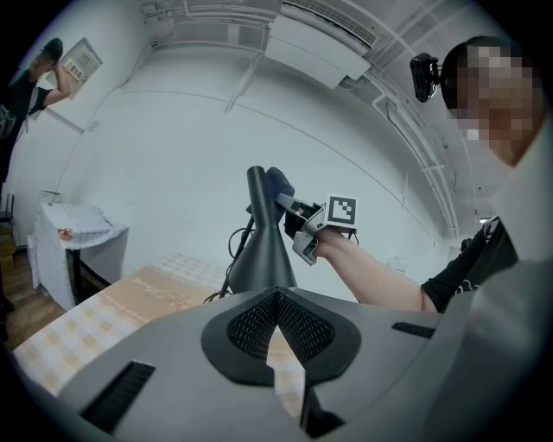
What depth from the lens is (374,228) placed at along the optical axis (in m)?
1.36

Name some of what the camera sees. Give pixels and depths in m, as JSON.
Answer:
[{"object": "lamp", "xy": [264, 245], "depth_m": 0.219}, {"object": "cloth", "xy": [279, 183], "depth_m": 0.327}]

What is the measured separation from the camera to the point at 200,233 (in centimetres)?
91.7

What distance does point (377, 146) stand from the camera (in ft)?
4.71

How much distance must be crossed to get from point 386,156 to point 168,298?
267.8 centimetres

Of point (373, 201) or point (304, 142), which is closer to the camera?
point (304, 142)

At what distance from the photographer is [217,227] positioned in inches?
37.43

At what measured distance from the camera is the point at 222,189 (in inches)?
38.00

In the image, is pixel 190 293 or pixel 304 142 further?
pixel 304 142

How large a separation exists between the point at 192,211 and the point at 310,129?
1.36 m

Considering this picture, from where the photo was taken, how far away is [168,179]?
85.7cm

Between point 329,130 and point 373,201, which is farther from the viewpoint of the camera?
point 373,201

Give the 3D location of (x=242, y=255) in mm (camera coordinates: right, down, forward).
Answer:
(-57, 58, 215)

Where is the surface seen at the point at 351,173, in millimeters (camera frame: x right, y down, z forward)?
(832, -531, 1280)

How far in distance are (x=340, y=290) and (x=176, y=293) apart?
4.632 ft

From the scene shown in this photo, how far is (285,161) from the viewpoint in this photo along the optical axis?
1093 millimetres

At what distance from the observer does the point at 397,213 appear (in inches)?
59.56

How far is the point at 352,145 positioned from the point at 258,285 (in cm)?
177.8
